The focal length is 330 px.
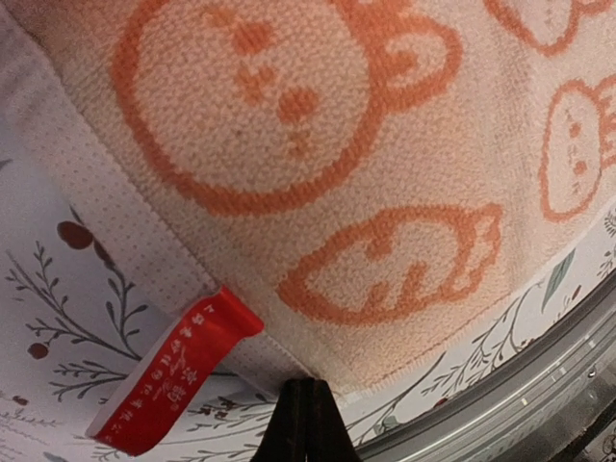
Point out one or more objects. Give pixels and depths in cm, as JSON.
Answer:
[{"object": "red tag", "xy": [173, 370], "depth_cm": 6.4}]

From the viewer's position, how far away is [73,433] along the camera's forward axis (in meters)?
0.087

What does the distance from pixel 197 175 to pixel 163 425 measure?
0.186 ft

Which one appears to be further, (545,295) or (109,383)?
(545,295)

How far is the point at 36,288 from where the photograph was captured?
0.062m

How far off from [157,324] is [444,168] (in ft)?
0.261

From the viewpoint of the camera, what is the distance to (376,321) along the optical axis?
8.6 centimetres

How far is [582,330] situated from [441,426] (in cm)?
11.3

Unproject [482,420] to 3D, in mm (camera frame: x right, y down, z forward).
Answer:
(105, 115, 151)

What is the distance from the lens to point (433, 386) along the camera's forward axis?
4.56 inches

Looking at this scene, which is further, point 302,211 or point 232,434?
point 232,434

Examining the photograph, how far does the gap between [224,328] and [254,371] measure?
0.070 ft

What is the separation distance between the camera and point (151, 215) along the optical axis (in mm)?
61

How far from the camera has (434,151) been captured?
0.069 meters

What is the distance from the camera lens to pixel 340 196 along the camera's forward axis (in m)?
0.068

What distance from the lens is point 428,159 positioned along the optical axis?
6.9 centimetres

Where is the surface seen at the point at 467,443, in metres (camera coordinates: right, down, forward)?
(0.106, 0.141, 0.164)

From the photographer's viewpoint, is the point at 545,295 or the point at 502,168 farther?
the point at 545,295
